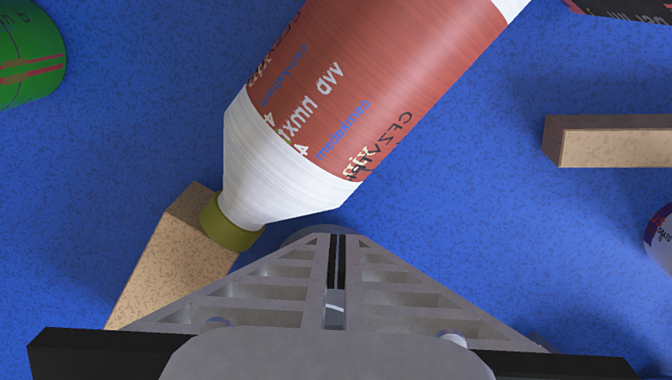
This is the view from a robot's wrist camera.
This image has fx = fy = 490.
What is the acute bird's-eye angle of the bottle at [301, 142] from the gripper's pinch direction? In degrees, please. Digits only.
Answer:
53
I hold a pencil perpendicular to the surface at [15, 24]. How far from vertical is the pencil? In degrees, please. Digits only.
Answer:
90
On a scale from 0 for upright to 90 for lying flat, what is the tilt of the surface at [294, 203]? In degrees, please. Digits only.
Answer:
50
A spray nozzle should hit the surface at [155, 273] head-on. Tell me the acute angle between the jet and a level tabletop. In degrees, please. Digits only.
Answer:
90
